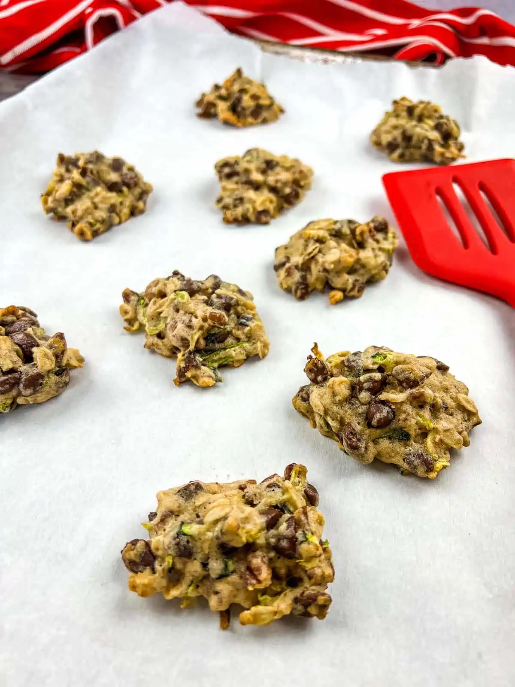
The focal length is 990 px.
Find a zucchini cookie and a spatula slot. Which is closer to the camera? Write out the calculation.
Zucchini cookie: pixel (237, 548), depth: about 29.5 cm
Spatula slot: pixel (473, 216), depth: about 41.6 cm
Depths: 29.5 < 41.6
Closer: zucchini cookie
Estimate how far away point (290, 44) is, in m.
0.50
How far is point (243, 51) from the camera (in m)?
0.50
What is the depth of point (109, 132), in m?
0.47
